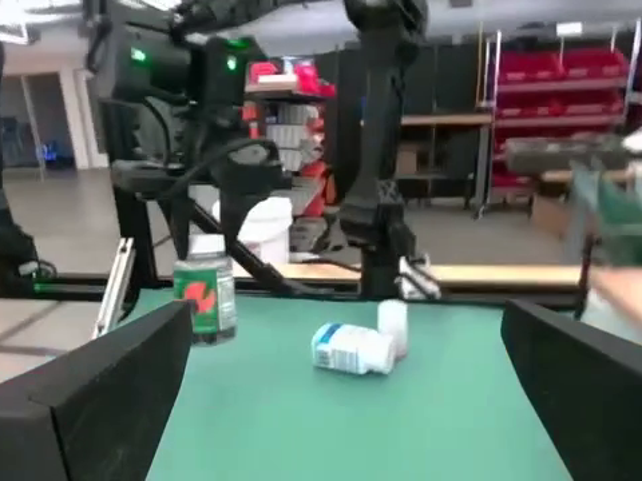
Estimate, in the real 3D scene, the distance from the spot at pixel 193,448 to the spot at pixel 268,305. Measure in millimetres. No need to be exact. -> 267 mm
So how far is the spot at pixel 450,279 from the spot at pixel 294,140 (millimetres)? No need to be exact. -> 2133 mm
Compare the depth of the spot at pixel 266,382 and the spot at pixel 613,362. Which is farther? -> the spot at pixel 266,382
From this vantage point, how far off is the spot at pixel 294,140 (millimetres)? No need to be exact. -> 2654 mm
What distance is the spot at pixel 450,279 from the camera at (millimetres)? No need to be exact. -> 661 mm
